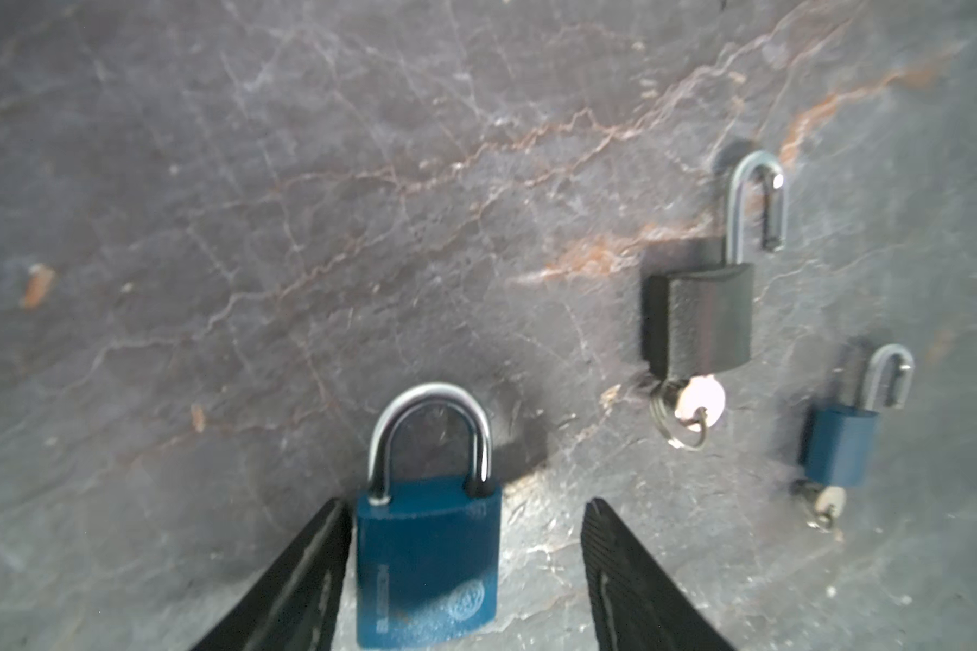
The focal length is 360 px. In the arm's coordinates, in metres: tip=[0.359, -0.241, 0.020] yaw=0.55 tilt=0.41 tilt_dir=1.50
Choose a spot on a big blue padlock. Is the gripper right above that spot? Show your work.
Big blue padlock: at (429, 523)
Where the gripper would land: (459, 524)
Gap right in the image ≈ -0.008 m
Gap up in the image ≈ 0.004 m
Image right, in the arm's axes = (cos(yaw), sin(yaw)) = (cos(0.55), sin(0.55)) = (0.853, 0.523)
Image up, in the arm's axes = (-sin(yaw), cos(yaw)) = (-0.523, 0.853)
Move = gap right · image right + gap up · image up = -0.008 · (0.853, 0.523) + 0.004 · (-0.523, 0.853) = (-0.009, -0.001) m
Goal = tip + move = (0.359, -0.241) + (-0.009, -0.001) = (0.350, -0.242) m
Distance to move = √((-0.009)² + (-0.001)²) = 0.009 m
Lined up (within 0.02 m)? 0.009 < 0.02, so yes
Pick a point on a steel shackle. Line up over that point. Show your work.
Steel shackle: at (446, 394)
Where the gripper would land: (459, 524)
Gap right in the image ≈ -0.001 m
Gap up in the image ≈ 0.030 m
Image right, in the arm's axes = (cos(yaw), sin(yaw)) = (cos(0.55), sin(0.55)) = (0.853, 0.523)
Image up, in the arm's axes = (-sin(yaw), cos(yaw)) = (-0.523, 0.853)
Move = gap right · image right + gap up · image up = -0.001 · (0.853, 0.523) + 0.030 · (-0.523, 0.853) = (-0.017, 0.025) m
Goal = tip + move = (0.359, -0.241) + (-0.017, 0.025) = (0.342, -0.216) m
Distance to move = √((-0.017)² + 0.025²) = 0.030 m
Lined up already (within 0.02 m)? 0.030 ≥ 0.02, so no
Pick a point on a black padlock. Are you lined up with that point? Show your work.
Black padlock: at (700, 301)
Where the gripper would land: (459, 524)
Gap right in the image ≈ 0.067 m
Gap up in the image ≈ 0.053 m
Image right, in the arm's axes = (cos(yaw), sin(yaw)) = (cos(0.55), sin(0.55)) = (0.853, 0.523)
Image up, in the arm's axes = (-sin(yaw), cos(yaw)) = (-0.523, 0.853)
Move = gap right · image right + gap up · image up = 0.067 · (0.853, 0.523) + 0.053 · (-0.523, 0.853) = (0.029, 0.080) m
Goal = tip + move = (0.359, -0.241) + (0.029, 0.080) = (0.388, -0.161) m
Distance to move = √(0.029² + 0.080²) = 0.085 m
Lined up (within 0.02 m)? 0.085 ≥ 0.02, so no
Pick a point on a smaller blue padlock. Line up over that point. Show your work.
Smaller blue padlock: at (844, 426)
Where the gripper would land: (459, 524)
Gap right in the image ≈ 0.136 m
Gap up in the image ≈ 0.010 m
Image right, in the arm's axes = (cos(yaw), sin(yaw)) = (cos(0.55), sin(0.55)) = (0.853, 0.523)
Image up, in the arm's axes = (-sin(yaw), cos(yaw)) = (-0.523, 0.853)
Move = gap right · image right + gap up · image up = 0.136 · (0.853, 0.523) + 0.010 · (-0.523, 0.853) = (0.111, 0.080) m
Goal = tip + move = (0.359, -0.241) + (0.111, 0.080) = (0.470, -0.161) m
Distance to move = √(0.111² + 0.080²) = 0.137 m
Lined up already (within 0.02 m)? 0.137 ≥ 0.02, so no
